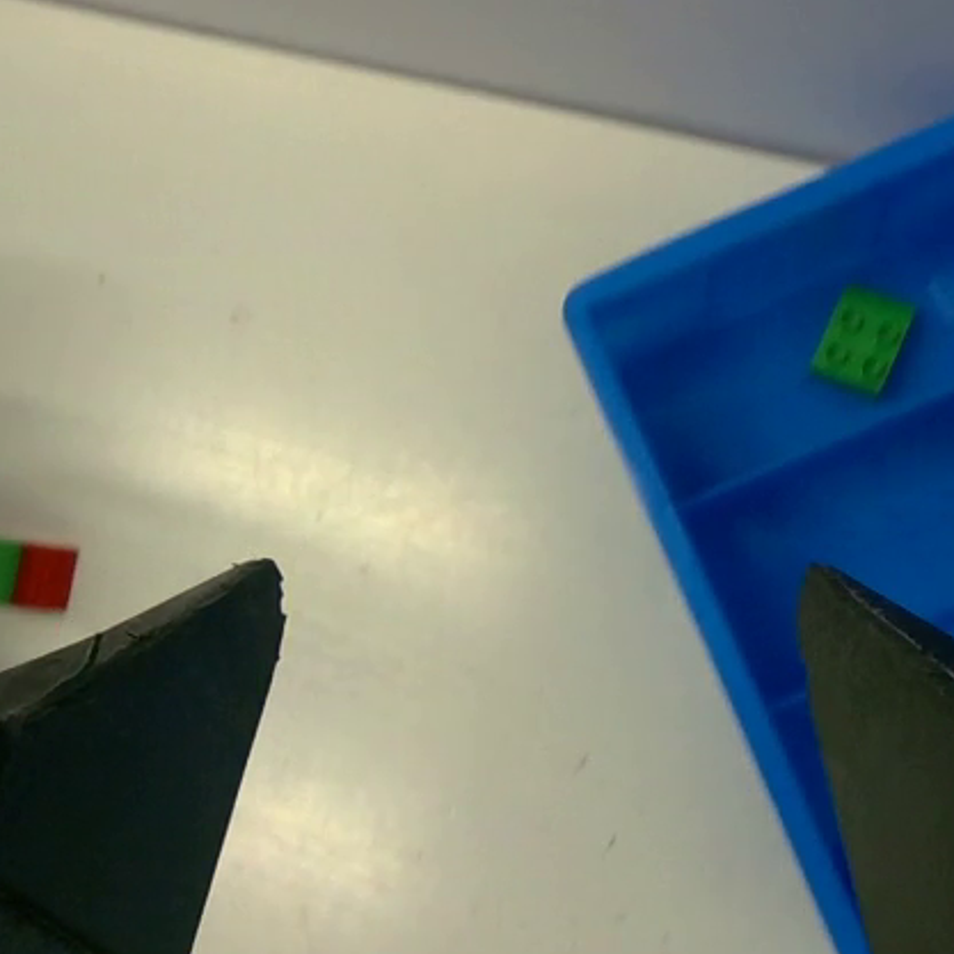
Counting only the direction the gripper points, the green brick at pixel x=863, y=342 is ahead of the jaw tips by 21.0 centimeters.
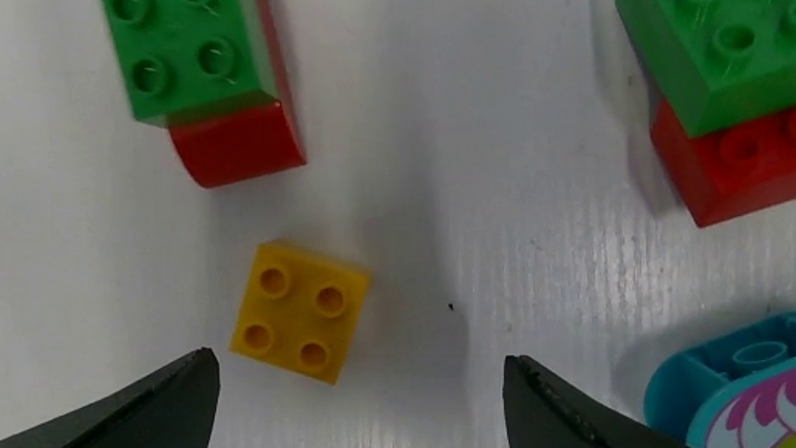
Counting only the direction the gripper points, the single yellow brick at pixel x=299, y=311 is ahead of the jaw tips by 2.0 centimeters.
